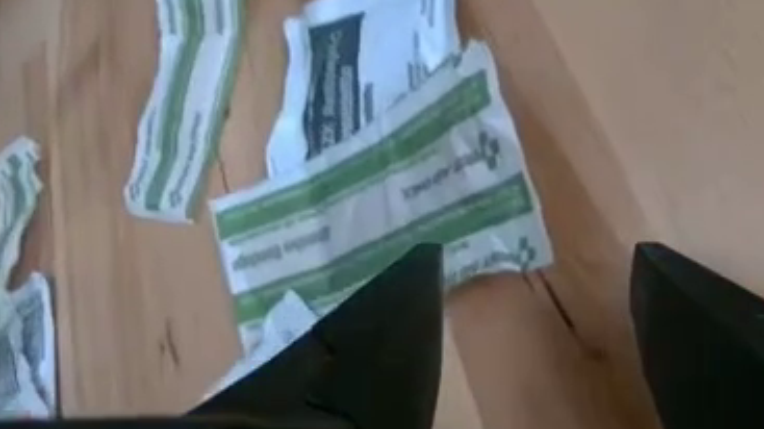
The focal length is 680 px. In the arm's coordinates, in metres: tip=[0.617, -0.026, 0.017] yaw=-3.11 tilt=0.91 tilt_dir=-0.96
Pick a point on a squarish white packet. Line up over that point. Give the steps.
Squarish white packet: pixel (357, 71)
Spot straight below the gripper: (579, 277)
Error right in the picture: about -0.050 m
Error up in the picture: about 0.052 m
Picture right, in the arm's axes = (cos(yaw), sin(yaw)) = (cos(-3.11), sin(-3.11)) = (-1.000, -0.032)
Picture up, in the arm's axes = (-sin(yaw), cos(yaw)) = (0.032, -1.000)
Move = error right * picture right + error up * picture up = -0.050 * (-1.000, -0.032) + 0.052 * (0.032, -1.000) = (0.052, -0.050) m
New position = tip + move = (0.617, -0.026) + (0.052, -0.050) = (0.669, -0.076) m
Distance to move = sqrt(0.052^2 + (-0.050)^2) = 0.072 m
Lined up before moving (within 0.02 m)? 0.072 >= 0.02, so no
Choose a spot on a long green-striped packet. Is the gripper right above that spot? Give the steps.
Long green-striped packet: pixel (377, 196)
Spot straight below the gripper: (579, 277)
Error right in the picture: about -0.043 m
Error up in the picture: about 0.020 m
Picture right, in the arm's axes = (cos(yaw), sin(yaw)) = (cos(-3.11), sin(-3.11)) = (-1.000, -0.032)
Picture up, in the arm's axes = (-sin(yaw), cos(yaw)) = (0.032, -1.000)
Move = error right * picture right + error up * picture up = -0.043 * (-1.000, -0.032) + 0.020 * (0.032, -1.000) = (0.044, -0.019) m
New position = tip + move = (0.617, -0.026) + (0.044, -0.019) = (0.661, -0.045) m
Distance to move = sqrt(0.044^2 + (-0.019)^2) = 0.048 m
Lined up (within 0.02 m)? 0.048 >= 0.02, so no
